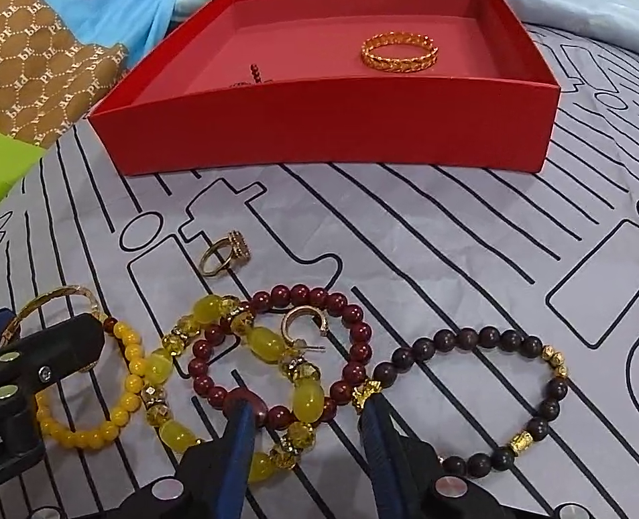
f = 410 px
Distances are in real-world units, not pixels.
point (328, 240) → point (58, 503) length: 6.3 inches
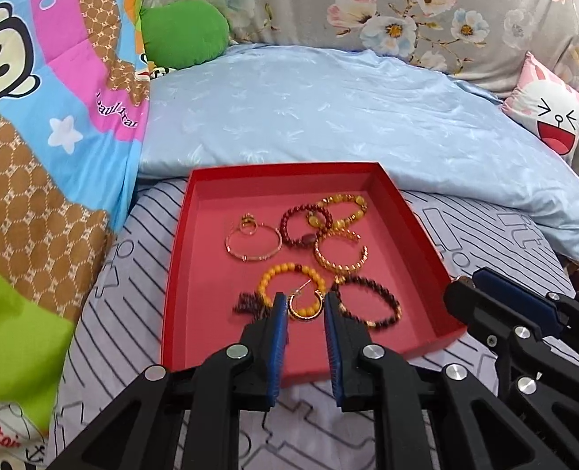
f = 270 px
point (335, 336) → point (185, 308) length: 7.3 inches
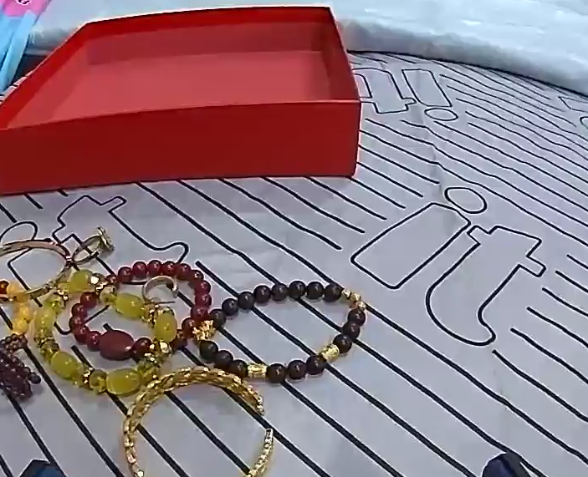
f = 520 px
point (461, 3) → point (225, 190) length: 17.4 inches
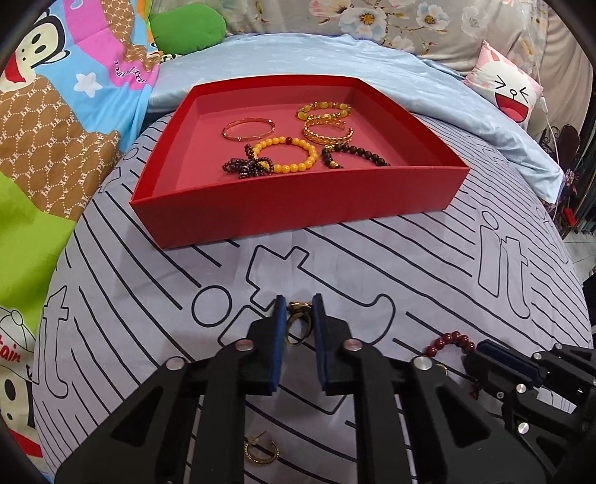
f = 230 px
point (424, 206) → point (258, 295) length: 5.7 inches
